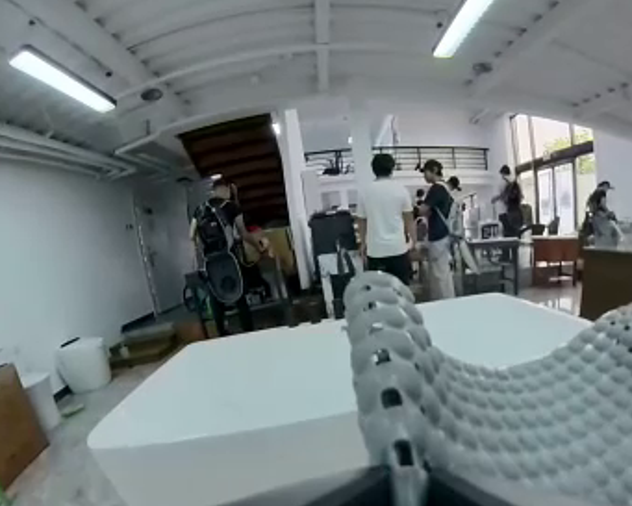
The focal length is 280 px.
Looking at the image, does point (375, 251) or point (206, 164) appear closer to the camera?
point (375, 251)

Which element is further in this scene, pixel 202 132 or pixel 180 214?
pixel 180 214

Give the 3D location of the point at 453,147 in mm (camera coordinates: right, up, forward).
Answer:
(2886, 2513, 5846)

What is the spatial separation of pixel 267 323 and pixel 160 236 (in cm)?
281.5

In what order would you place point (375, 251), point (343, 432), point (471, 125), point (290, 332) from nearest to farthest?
1. point (343, 432)
2. point (290, 332)
3. point (375, 251)
4. point (471, 125)

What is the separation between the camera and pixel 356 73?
312.1cm

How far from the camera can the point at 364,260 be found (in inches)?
110.80

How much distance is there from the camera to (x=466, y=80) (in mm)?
3072

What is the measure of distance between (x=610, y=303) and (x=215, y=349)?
198.3 cm

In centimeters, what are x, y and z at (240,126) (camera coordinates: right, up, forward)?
(-102.2, 164.3, 381.1)

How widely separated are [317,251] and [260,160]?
1666 mm

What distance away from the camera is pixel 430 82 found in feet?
10.367

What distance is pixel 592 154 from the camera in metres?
4.024

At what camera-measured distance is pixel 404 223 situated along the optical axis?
242.3 centimetres

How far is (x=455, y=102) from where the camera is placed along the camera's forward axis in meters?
3.208

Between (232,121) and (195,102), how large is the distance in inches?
22.53

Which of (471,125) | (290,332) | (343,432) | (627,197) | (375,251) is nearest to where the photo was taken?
(343,432)

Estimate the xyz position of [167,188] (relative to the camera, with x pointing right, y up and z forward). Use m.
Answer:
(-2.558, 1.170, 5.004)

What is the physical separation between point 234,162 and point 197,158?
50.7 centimetres

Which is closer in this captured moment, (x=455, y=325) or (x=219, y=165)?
(x=455, y=325)

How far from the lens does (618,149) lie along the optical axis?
11.096ft

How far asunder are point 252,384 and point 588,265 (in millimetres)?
1811

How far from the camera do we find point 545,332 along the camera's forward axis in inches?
23.84
